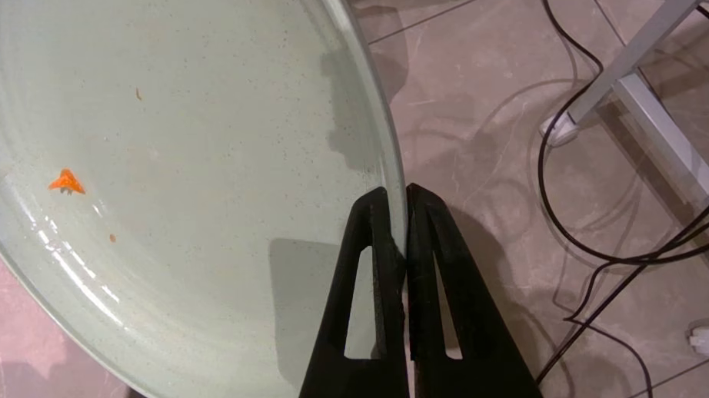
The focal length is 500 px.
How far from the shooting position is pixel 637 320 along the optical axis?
0.64 metres

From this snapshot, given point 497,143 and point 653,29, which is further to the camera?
point 497,143

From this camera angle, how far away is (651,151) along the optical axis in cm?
68.9

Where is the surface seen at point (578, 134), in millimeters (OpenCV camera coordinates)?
(316, -91, 703)

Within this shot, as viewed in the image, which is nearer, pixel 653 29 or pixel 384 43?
pixel 653 29

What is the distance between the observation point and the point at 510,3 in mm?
765

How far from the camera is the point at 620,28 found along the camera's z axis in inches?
29.33

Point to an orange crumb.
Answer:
[68,184]

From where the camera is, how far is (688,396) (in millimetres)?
609

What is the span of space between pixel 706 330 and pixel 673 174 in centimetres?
21.1

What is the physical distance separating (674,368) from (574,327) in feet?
0.44

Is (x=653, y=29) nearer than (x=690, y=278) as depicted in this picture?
Yes

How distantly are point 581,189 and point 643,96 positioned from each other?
0.555 feet

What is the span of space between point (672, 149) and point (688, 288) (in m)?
0.23

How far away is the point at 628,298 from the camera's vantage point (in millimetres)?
643

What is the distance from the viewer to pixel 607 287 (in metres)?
0.65

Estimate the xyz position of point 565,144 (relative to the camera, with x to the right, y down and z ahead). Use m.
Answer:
(0.297, -0.077, 0.700)

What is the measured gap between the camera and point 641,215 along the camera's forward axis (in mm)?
668
